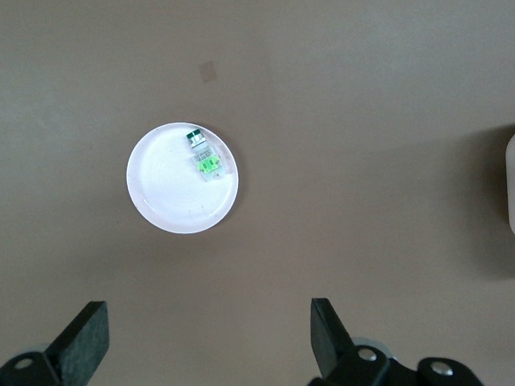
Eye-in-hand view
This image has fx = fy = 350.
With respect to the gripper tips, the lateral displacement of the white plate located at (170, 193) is 9.6 cm to the left.
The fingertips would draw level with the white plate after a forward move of 41.8 cm.
